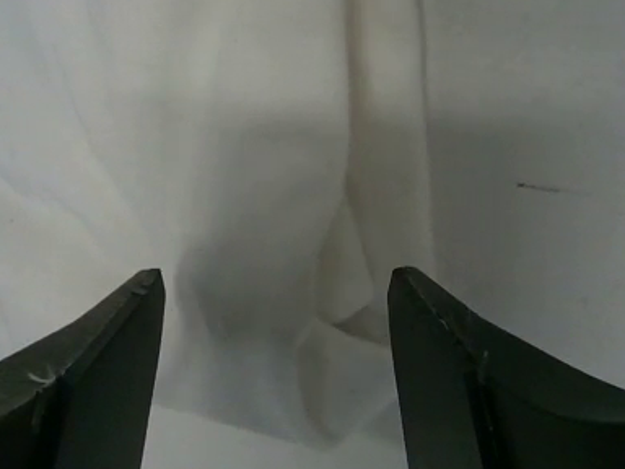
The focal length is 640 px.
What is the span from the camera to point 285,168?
0.165 meters

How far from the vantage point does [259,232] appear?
172 millimetres

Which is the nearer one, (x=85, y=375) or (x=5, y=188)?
(x=85, y=375)

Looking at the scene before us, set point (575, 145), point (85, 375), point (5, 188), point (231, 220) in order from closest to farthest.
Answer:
point (85, 375) < point (575, 145) < point (231, 220) < point (5, 188)

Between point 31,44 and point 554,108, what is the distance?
5.81 inches

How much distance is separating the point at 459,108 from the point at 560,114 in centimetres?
2.3

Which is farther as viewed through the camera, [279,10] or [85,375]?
[279,10]

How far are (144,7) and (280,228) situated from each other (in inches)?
2.76

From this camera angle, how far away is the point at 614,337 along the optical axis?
159mm

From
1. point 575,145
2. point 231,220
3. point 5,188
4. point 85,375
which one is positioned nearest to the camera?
point 85,375

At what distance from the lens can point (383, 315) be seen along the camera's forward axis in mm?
182

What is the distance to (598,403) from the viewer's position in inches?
2.89

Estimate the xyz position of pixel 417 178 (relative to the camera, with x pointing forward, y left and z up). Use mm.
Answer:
(169, -27, 15)

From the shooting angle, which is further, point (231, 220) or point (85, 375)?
point (231, 220)

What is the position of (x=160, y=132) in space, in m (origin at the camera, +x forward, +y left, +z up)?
(0.174, 0.042, 0.028)

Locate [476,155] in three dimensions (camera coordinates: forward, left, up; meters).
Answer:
(0.160, -0.040, 0.020)

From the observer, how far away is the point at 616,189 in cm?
14.8

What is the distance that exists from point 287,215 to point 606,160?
78 mm

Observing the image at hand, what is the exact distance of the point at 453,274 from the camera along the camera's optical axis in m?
0.173

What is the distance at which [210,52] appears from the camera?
16.3 cm

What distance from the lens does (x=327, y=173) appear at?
0.166m

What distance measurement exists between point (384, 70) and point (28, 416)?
4.84 inches

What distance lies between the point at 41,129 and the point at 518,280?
14.5 cm
